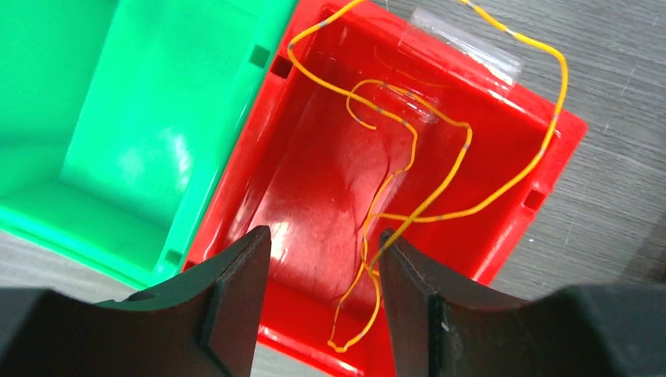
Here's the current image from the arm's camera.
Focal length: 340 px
### Suppose the image is mirrored so that its left and right trade places. Is the green bin @ 133,74 then on the right or left side?
right

### Bucketing x into two bins where bin 0 is the left half, which does the part of the green bin @ 133,74 fall in, column 1 or column 0?
column 0

